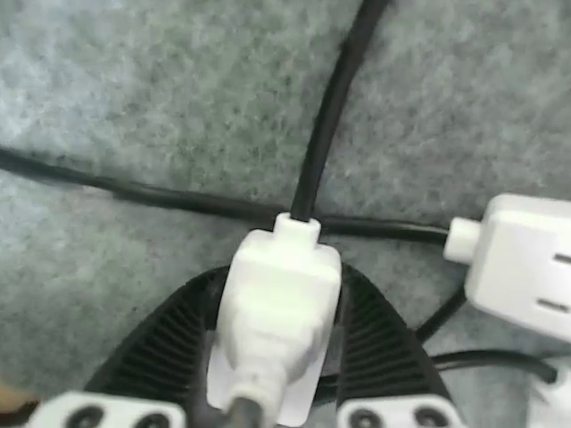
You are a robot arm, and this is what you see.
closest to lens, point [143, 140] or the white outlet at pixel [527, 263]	The white outlet at pixel [527, 263].
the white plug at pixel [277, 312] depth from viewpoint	10.6 cm.
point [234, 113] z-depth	12.5 cm.
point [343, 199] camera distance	13.2 cm.
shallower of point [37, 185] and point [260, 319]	Point [260, 319].
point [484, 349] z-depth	14.8 cm.
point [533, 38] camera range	11.8 cm.
